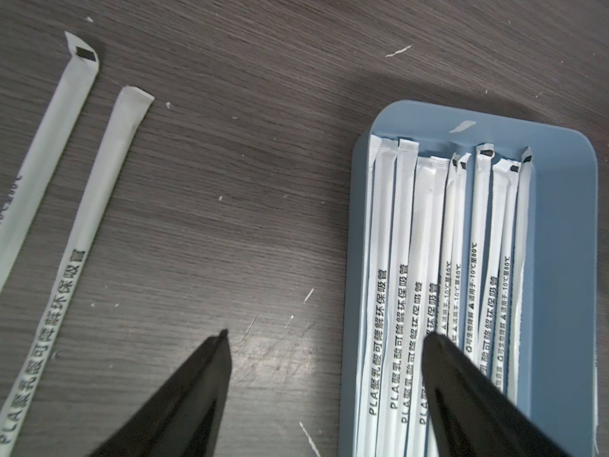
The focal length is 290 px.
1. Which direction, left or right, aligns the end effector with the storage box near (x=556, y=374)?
Right
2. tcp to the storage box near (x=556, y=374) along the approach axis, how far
7.9 centimeters
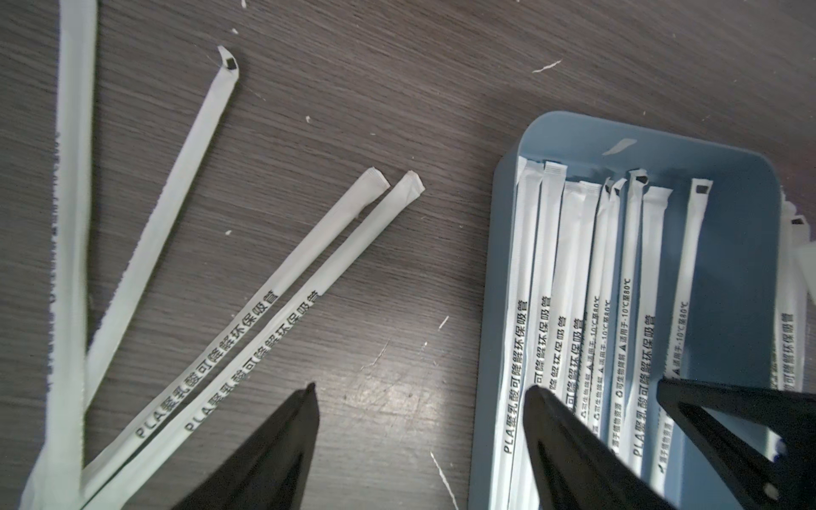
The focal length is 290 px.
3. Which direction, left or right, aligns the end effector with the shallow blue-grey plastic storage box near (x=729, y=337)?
Right
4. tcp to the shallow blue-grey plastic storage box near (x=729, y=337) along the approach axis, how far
8.1 centimeters
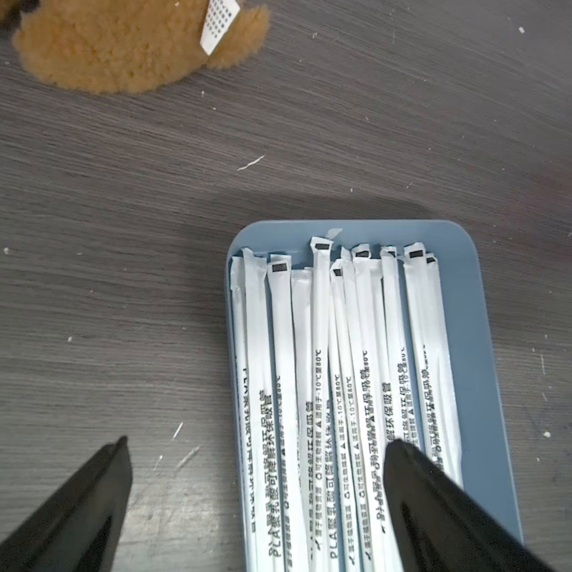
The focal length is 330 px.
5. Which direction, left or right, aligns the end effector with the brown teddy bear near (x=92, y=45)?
Left
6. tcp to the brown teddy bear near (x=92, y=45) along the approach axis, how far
14.7 centimeters
